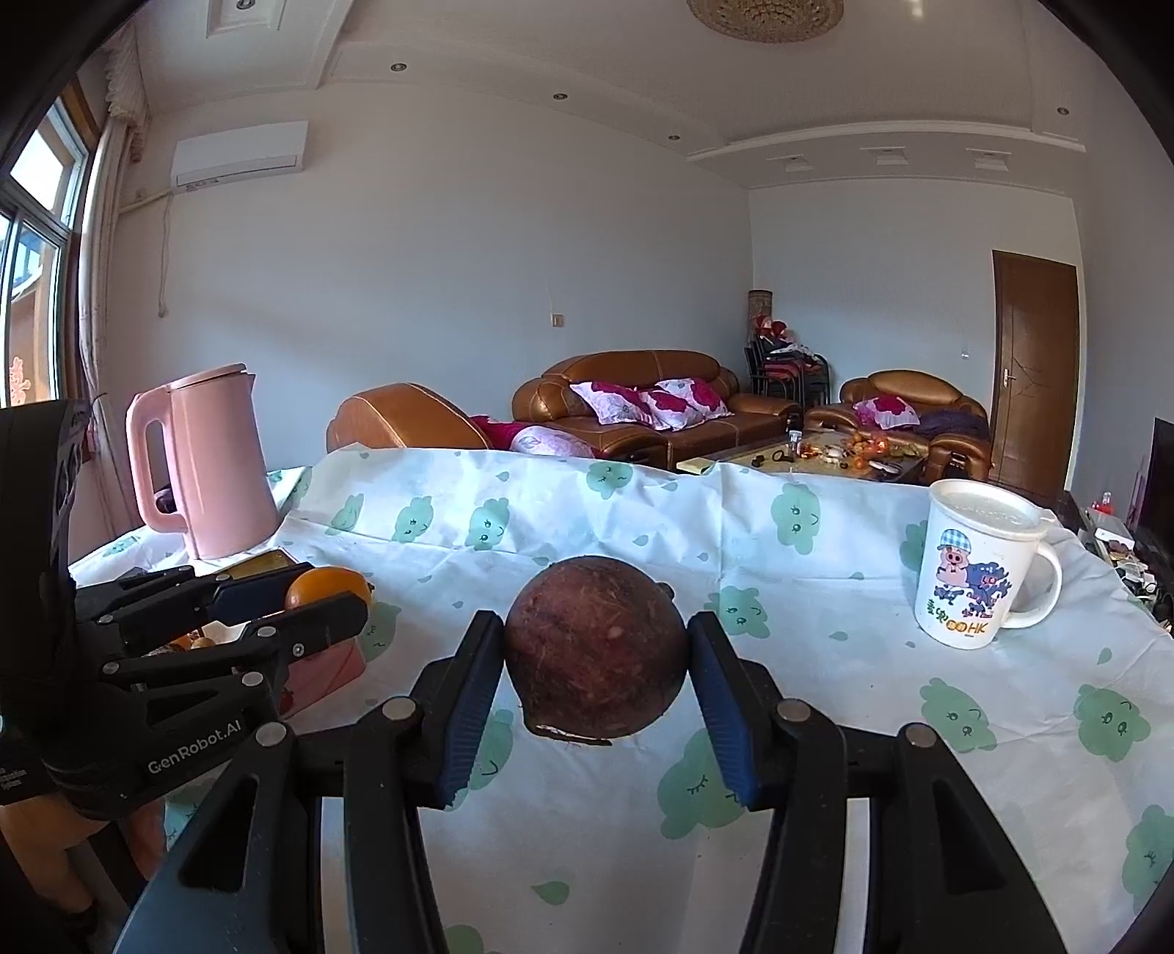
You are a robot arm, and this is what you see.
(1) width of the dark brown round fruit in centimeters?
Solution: Roughly 4.5 cm.
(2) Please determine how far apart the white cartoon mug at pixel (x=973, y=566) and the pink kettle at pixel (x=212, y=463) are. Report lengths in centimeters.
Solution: Roughly 69.4 cm.
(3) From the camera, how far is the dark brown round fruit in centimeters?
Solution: Roughly 9.7 cm.
